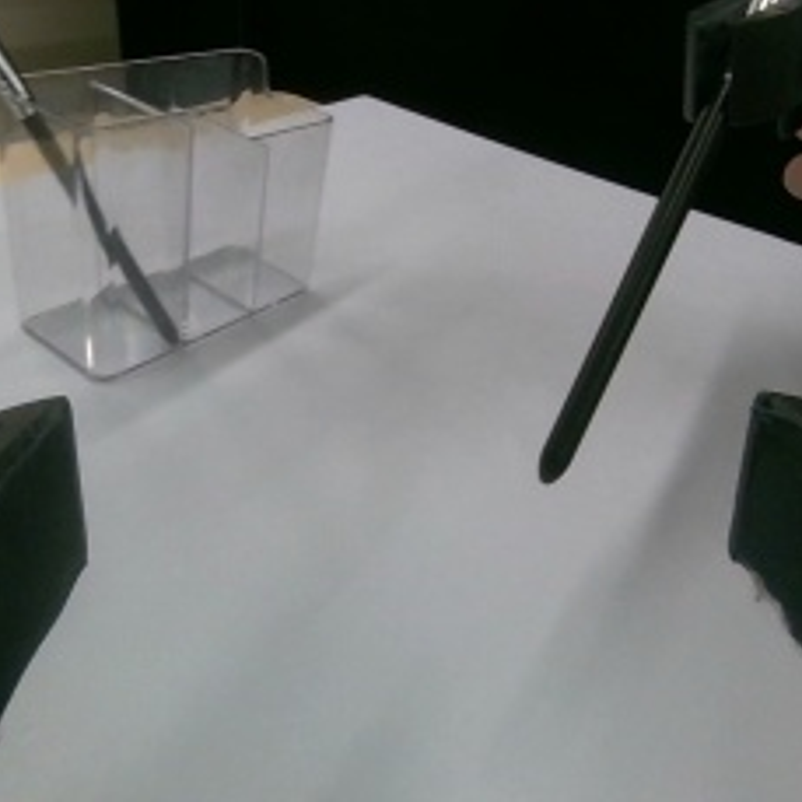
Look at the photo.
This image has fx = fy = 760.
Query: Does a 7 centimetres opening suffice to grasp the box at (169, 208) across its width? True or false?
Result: False
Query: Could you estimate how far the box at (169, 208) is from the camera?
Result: Approx. 27.9 centimetres
